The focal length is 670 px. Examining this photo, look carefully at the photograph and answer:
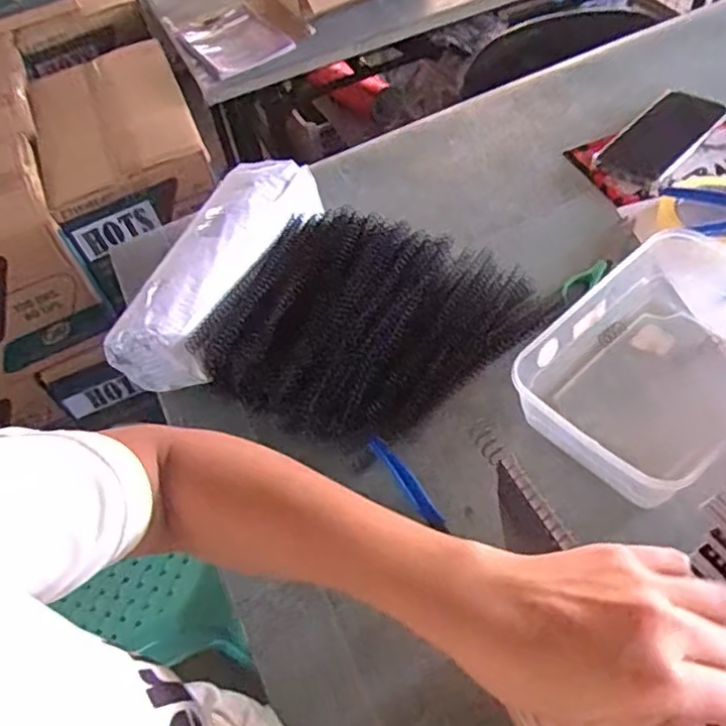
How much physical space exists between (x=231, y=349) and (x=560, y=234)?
37.6 cm

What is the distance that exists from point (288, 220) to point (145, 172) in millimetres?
618

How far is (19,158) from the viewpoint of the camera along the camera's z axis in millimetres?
1291

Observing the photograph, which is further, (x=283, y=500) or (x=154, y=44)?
(x=154, y=44)

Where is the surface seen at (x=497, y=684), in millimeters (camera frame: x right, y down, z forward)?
(54, 129, 269)

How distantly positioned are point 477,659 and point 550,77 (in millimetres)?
832

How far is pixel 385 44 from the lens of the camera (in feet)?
4.653

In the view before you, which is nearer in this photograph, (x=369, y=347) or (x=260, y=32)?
(x=369, y=347)

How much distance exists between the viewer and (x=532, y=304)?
655 mm

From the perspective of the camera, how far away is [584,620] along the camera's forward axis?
0.843 ft

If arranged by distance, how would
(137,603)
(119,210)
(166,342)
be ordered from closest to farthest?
(137,603)
(166,342)
(119,210)

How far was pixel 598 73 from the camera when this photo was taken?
88.2cm

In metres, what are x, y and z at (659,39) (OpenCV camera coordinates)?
(0.396, -0.431, 0.895)

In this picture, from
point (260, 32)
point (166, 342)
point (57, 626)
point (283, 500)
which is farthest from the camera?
point (260, 32)

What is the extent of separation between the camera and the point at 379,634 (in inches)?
19.69

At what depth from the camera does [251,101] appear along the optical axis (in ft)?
5.190

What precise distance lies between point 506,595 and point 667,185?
1.988 feet

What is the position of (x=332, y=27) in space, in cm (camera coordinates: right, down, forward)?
(-6.4, -69.2, 138.5)

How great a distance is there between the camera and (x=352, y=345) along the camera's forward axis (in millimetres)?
596

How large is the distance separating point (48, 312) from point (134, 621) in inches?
42.47

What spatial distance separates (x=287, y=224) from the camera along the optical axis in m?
0.693

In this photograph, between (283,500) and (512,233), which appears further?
(512,233)

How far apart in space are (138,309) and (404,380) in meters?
0.258
